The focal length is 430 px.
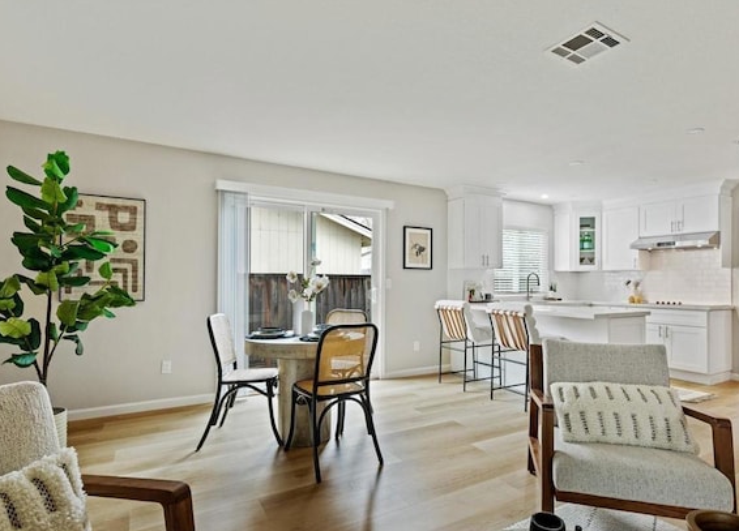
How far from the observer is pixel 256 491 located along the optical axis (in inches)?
95.0

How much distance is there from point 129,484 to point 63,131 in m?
3.48

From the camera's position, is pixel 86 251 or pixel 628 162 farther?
pixel 628 162

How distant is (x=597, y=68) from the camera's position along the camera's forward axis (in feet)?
8.17

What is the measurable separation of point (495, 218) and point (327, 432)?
3.82 metres

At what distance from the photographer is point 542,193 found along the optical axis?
600 cm

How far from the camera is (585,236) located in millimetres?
6587

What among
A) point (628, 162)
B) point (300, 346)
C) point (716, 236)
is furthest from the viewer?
point (716, 236)

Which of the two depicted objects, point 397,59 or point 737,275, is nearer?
point 397,59

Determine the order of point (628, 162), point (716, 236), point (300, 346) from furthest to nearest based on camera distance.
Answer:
1. point (716, 236)
2. point (628, 162)
3. point (300, 346)

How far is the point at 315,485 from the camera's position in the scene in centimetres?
247

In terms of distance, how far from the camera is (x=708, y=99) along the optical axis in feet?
9.47

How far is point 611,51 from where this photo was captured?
230 centimetres

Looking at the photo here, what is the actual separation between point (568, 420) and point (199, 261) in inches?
136

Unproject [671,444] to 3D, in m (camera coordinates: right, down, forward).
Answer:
(1.34, 0.80, 1.89)

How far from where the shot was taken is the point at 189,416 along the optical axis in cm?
374

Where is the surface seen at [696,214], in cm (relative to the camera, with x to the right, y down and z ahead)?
(408, -63, 537)

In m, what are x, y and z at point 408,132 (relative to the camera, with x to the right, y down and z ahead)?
(0.32, -1.09, 3.57)

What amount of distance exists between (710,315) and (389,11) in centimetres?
528

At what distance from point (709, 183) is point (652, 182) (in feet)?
2.23

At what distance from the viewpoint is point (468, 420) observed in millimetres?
3653

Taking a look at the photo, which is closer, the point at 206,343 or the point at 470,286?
the point at 206,343

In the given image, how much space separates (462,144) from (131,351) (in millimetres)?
3492
